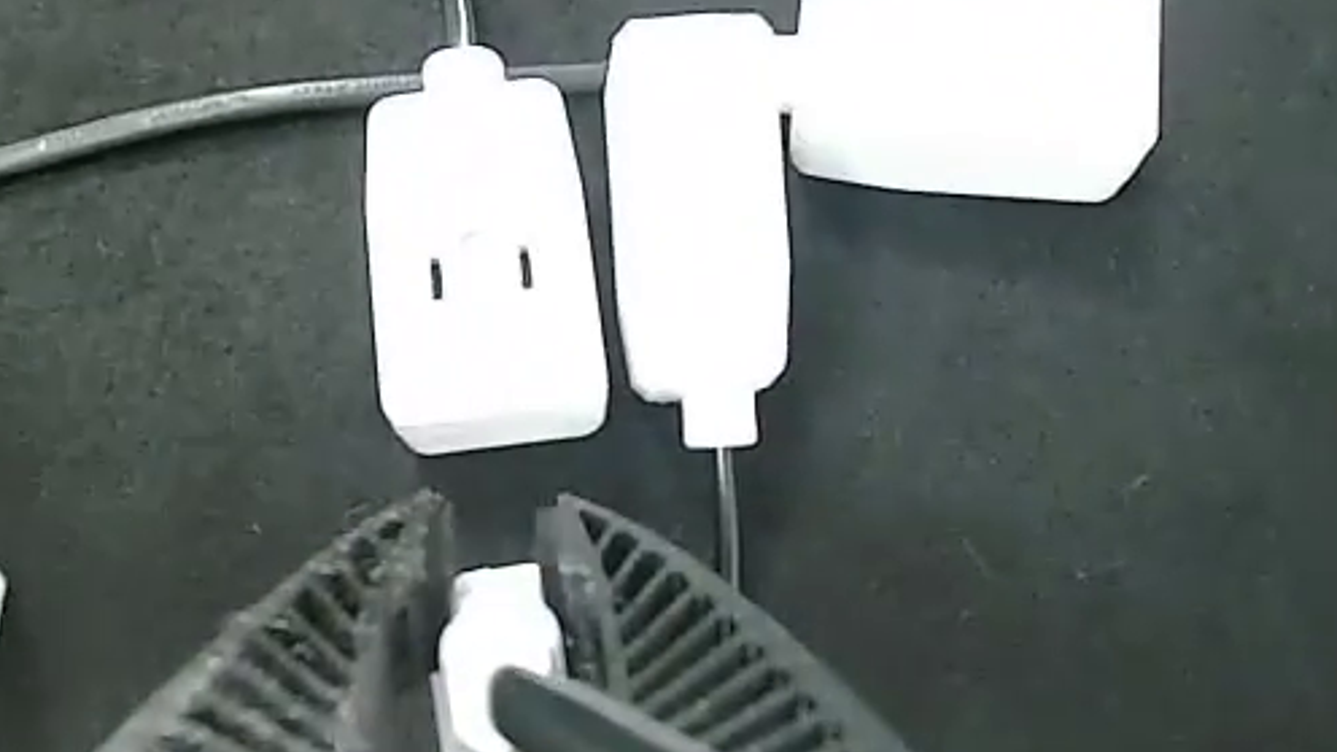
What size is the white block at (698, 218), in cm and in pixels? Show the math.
Physical size ~ 5.7 cm
Edge pixels: (688, 14), (710, 448)
Size in the image = sqrt((710 - 688)**2 + (448 - 14)**2) = 435 px
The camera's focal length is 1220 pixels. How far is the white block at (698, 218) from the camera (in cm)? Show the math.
Depth = focal length * physical size / size in the image = 1220 * 5.7 / 435 = 16.0 cm
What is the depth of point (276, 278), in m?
0.183
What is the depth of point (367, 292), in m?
0.182
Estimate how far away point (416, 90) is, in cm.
18.8
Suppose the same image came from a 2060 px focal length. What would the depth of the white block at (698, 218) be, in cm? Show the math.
Depth = focal length * physical size / size in the image = 2060 * 5.7 / 435 = 27.0 cm
